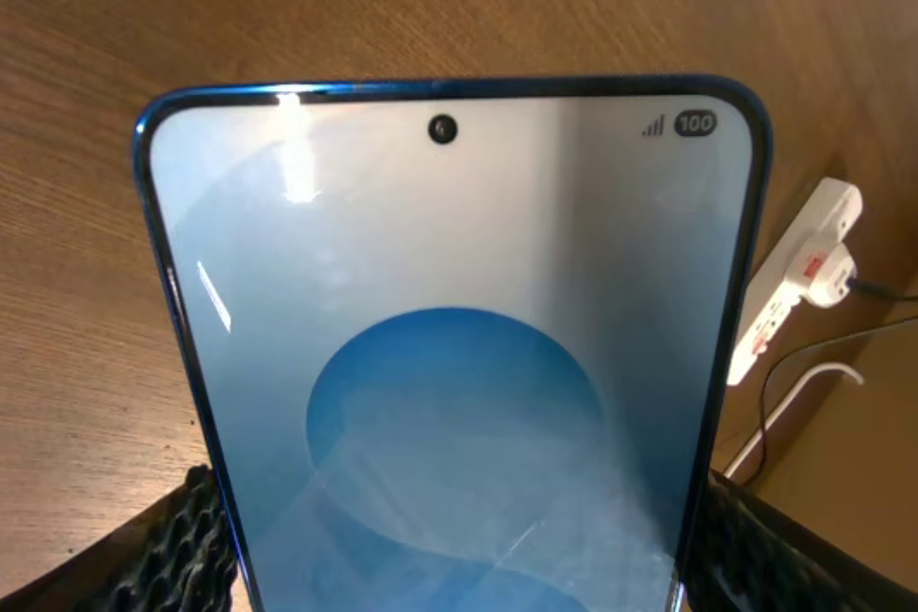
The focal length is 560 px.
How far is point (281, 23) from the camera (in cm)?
21.7
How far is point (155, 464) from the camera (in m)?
0.273
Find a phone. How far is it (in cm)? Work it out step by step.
Pixel: (453, 249)
Edge pixels: (180, 345), (732, 342)
Apparent span = sqrt((732 - 180)^2 + (345 - 342)^2) = 552 px
True span ≈ 7.7 cm
Distance = focal length * true span / apparent span = 560 * 7.7 / 552 = 7.8 cm
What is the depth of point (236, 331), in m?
0.078
